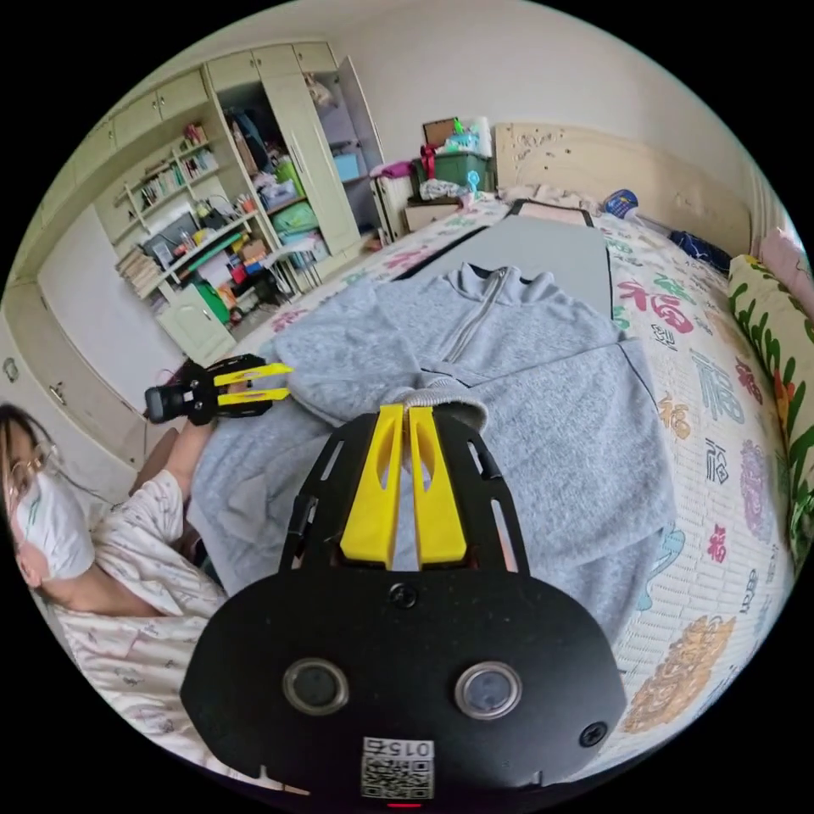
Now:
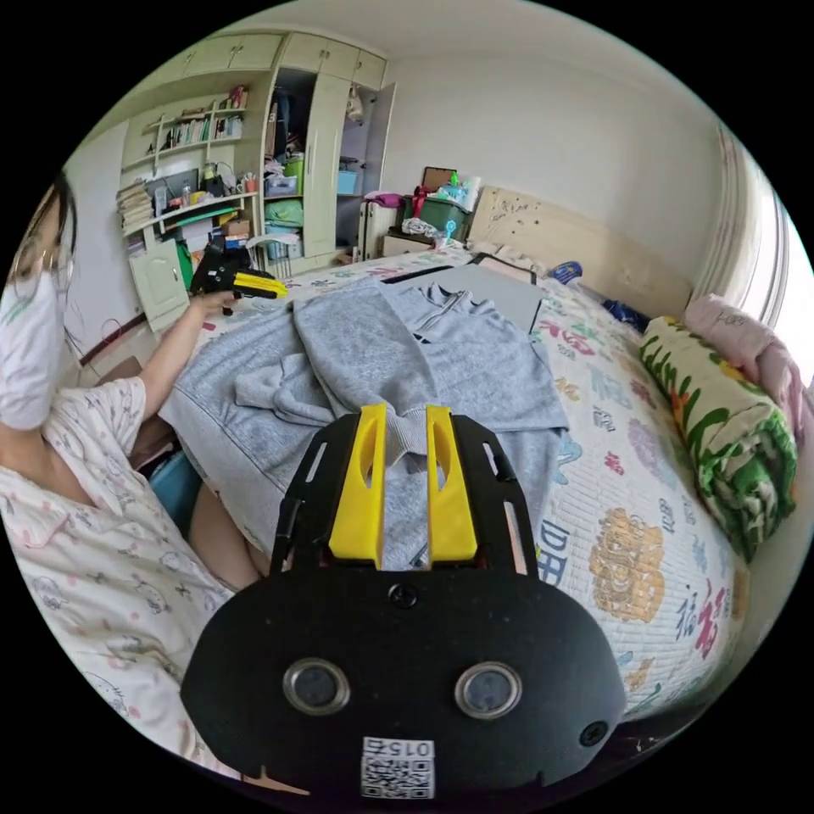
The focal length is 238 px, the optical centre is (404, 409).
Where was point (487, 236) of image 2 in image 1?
[518, 179]
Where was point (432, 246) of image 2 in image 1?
[459, 205]
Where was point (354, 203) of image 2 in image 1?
[363, 184]
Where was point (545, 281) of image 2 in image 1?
[601, 218]
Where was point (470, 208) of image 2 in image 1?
[488, 152]
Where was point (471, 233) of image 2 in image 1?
[500, 180]
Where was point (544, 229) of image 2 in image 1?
[579, 157]
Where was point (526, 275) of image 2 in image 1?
[577, 216]
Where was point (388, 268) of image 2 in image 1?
[410, 251]
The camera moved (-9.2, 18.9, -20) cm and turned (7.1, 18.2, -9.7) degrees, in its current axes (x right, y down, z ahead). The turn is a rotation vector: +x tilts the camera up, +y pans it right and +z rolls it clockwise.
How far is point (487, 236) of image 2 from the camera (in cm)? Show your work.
In image 1: (518, 179)
Lens distortion: too large to triangulate
Depth: about 227.2 cm
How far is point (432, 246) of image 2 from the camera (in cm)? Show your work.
In image 1: (459, 205)
Lens distortion: too large to triangulate
Depth: about 211.0 cm
